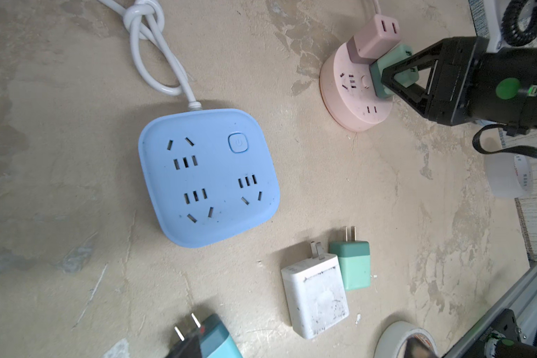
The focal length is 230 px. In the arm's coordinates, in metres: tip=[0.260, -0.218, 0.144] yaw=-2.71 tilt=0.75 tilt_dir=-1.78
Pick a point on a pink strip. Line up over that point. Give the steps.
Pink strip: pixel (351, 102)
Going straight down, the gripper lands at: (227, 265)
Error right in the picture: about 0.134 m
Error up in the picture: about 0.166 m
Picture right, in the arm's axes = (cos(yaw), sin(yaw)) = (cos(-2.71), sin(-2.71)) = (-0.908, -0.418)
Picture up, in the arm's axes = (-sin(yaw), cos(yaw)) = (0.418, -0.908)
Move = error right * picture right + error up * picture up = 0.134 * (-0.908, -0.418) + 0.166 * (0.418, -0.908) = (-0.052, -0.207) m
Target = tip + move = (0.260, -0.218) + (-0.052, -0.207) = (0.208, -0.425) m
Distance to move = sqrt((-0.052)^2 + (-0.207)^2) = 0.213 m
Lined up already (within 0.02 m)? 0.213 >= 0.02, so no
